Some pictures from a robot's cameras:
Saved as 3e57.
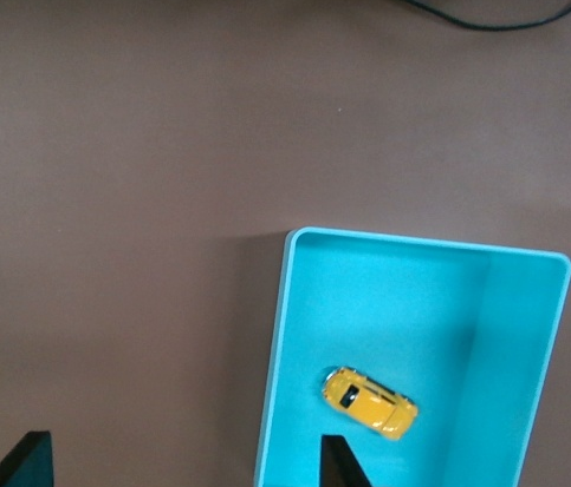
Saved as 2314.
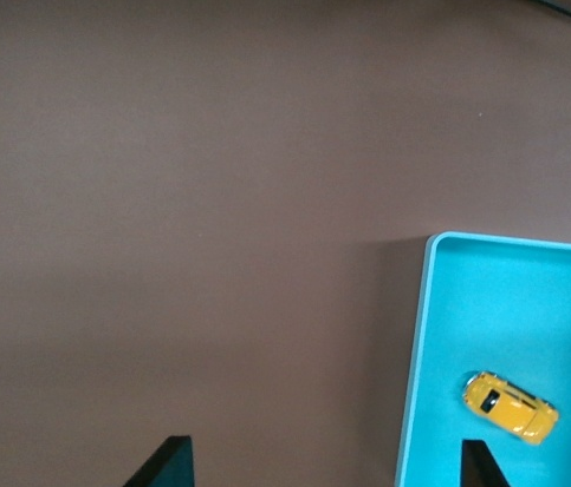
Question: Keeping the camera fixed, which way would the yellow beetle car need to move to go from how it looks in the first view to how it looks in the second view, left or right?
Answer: right

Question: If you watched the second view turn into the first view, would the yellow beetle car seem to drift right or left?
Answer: left

